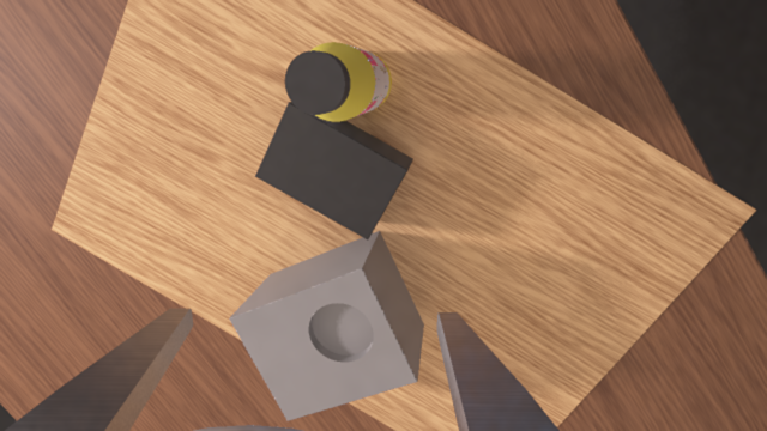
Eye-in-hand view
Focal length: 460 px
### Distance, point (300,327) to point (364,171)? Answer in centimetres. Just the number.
11.7

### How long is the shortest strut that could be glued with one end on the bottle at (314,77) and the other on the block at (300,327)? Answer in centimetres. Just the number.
9.5

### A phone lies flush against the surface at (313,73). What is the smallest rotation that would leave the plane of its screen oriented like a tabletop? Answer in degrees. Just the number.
0

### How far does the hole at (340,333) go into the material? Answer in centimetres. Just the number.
0.8

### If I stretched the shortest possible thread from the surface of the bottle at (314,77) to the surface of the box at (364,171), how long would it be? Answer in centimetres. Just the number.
1.0

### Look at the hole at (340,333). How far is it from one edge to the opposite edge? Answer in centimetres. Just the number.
4.6

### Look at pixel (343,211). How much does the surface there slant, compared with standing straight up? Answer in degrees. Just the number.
90

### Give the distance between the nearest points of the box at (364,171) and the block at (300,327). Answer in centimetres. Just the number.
0.8

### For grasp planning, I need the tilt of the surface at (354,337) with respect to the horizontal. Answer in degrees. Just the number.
0

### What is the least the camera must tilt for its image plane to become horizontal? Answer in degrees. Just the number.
18

